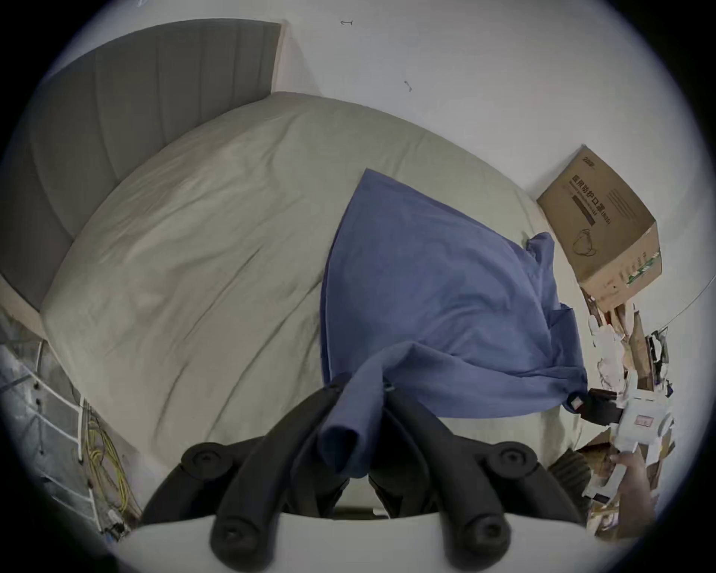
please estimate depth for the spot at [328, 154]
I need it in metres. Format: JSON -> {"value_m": 0.388}
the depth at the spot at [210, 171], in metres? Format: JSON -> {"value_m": 0.284}
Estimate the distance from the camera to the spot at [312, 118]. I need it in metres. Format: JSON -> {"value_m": 0.495}
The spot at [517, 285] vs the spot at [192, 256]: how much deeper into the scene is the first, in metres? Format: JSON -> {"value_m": 0.093}
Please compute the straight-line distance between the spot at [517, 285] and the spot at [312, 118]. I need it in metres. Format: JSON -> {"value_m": 0.680}
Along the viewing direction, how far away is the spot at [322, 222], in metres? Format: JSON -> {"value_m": 0.285}
